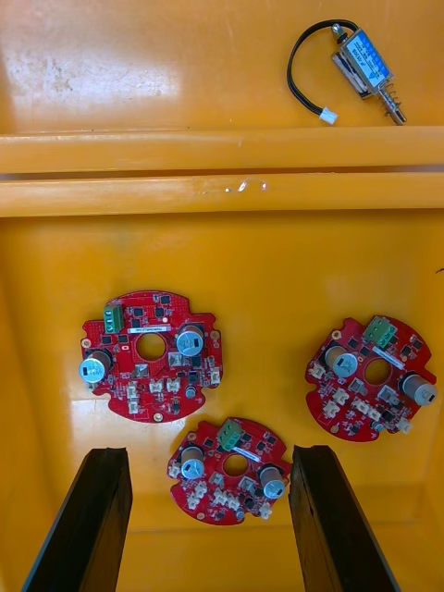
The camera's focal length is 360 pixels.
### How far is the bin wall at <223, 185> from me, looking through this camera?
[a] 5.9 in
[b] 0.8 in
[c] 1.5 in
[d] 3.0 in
a

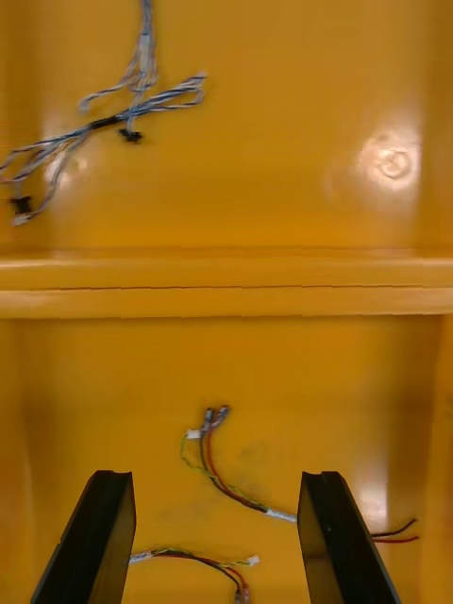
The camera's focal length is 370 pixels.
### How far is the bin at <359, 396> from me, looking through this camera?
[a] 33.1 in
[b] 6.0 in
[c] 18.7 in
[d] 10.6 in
d

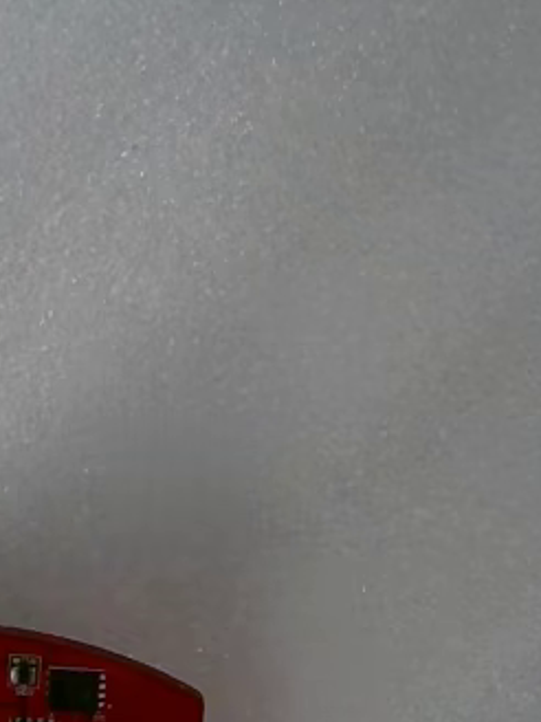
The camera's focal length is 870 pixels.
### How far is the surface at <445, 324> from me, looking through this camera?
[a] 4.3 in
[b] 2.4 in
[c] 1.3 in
a

